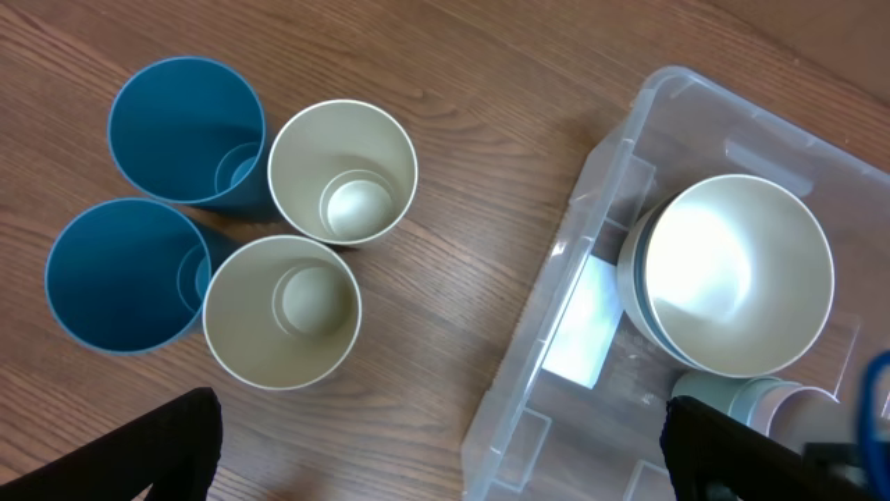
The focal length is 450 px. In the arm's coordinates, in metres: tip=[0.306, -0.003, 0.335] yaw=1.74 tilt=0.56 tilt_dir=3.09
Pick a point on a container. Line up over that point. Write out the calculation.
Container: pixel (561, 443)
Spot straight below the gripper: (397, 318)
Gap right in the image ≈ 0.162 m
Gap up in the image ≈ -0.122 m
Image right, in the arm's axes = (cos(yaw), sin(yaw)) = (cos(1.74), sin(1.74)) = (-0.168, 0.986)
Image up, in the arm's axes = (-sin(yaw), cos(yaw)) = (-0.986, -0.168)
Move = gap right · image right + gap up · image up = 0.162 · (-0.168, 0.986) + (-0.122) · (-0.986, -0.168) = (0.093, 0.180) m
Goal = tip + move = (0.306, -0.003) + (0.093, 0.180) = (0.399, 0.177) m
Distance to move = √(0.093² + 0.180²) = 0.203 m
Lined up already (within 0.02 m)? 0.203 ≥ 0.02, so no
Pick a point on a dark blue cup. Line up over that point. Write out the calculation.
Dark blue cup: pixel (187, 118)
Spot straight below the gripper: (397, 318)
Gap right in the image ≈ -0.157 m
Gap up in the image ≈ 0.149 m
Image right, in the arm's axes = (cos(yaw), sin(yaw)) = (cos(1.74), sin(1.74)) = (-0.168, 0.986)
Image up, in the arm's axes = (-sin(yaw), cos(yaw)) = (-0.986, -0.168)
Move = gap right · image right + gap up · image up = -0.157 · (-0.168, 0.986) + 0.149 · (-0.986, -0.168) = (-0.121, -0.180) m
Goal = tip + move = (0.306, -0.003) + (-0.121, -0.180) = (0.185, -0.183) m
Distance to move = √((-0.121)² + (-0.180)²) = 0.217 m
Lined up already (within 0.02 m)? 0.217 ≥ 0.02, so no
